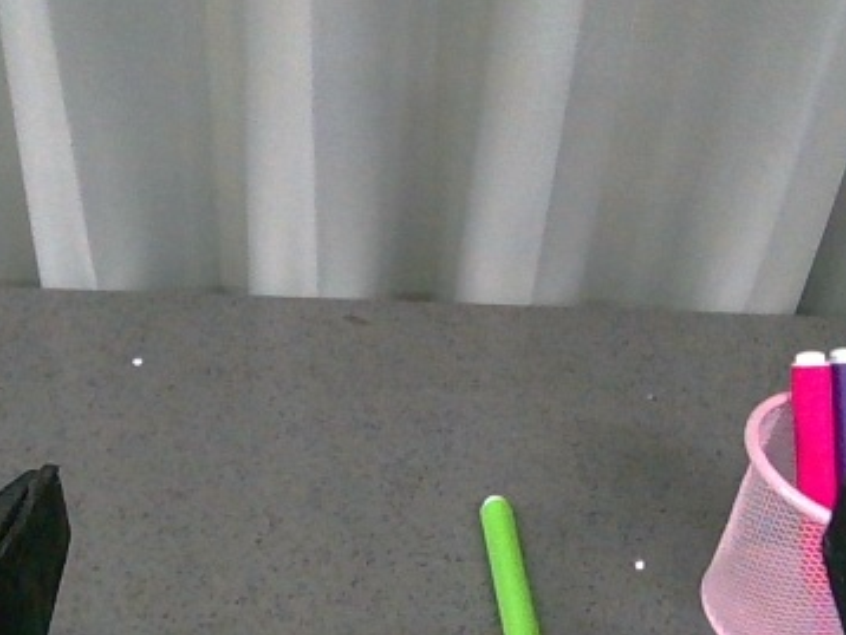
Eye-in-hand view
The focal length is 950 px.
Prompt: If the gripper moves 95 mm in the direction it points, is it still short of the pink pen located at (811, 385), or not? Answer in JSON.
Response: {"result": true}

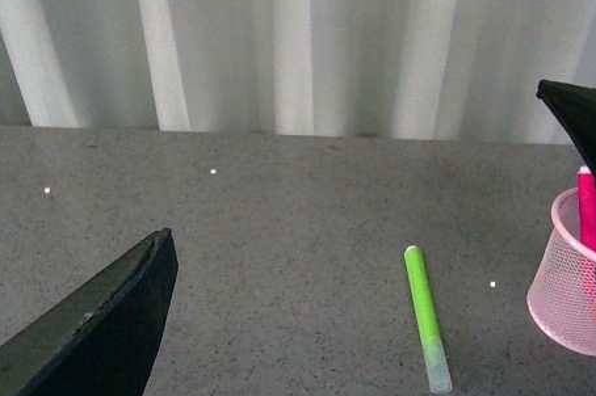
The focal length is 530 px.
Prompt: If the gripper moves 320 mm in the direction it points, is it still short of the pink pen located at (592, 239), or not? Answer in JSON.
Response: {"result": false}

